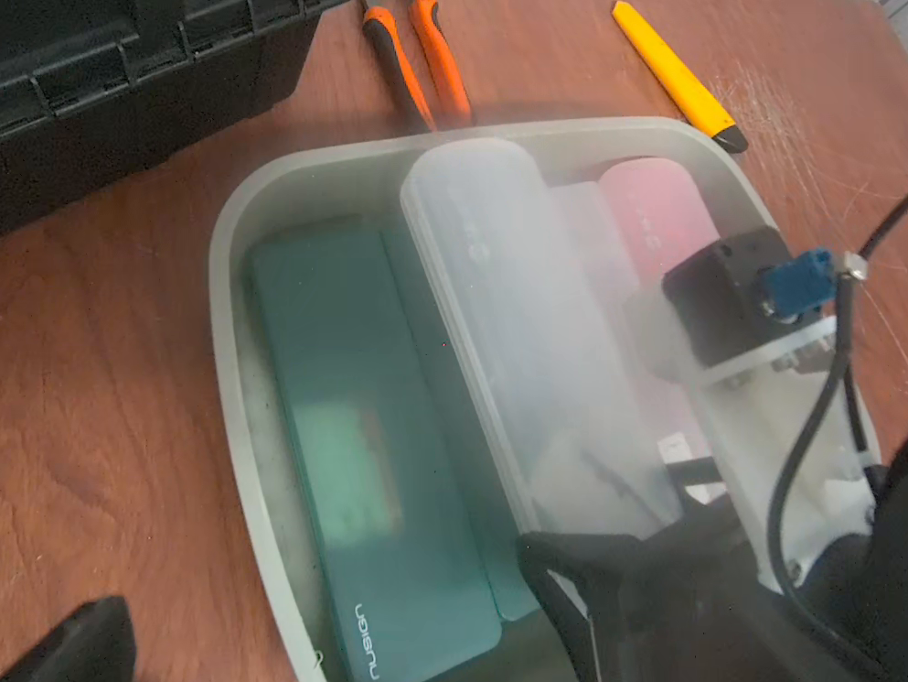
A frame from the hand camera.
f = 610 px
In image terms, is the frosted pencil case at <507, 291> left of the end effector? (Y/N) N.
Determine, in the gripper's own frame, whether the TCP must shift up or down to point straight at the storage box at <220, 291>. down
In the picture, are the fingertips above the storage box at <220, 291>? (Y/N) N.
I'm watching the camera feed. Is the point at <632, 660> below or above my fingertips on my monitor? Below.
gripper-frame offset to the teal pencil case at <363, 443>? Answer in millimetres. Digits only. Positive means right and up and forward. [-28, -114, 162]
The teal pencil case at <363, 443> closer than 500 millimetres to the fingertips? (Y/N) Y.
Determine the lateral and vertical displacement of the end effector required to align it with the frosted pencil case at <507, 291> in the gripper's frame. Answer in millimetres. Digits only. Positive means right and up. [40, -52]
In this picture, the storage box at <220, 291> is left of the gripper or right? left
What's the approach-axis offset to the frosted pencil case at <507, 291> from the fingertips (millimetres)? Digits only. 190
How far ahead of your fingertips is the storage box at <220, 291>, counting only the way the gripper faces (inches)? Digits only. 6.6
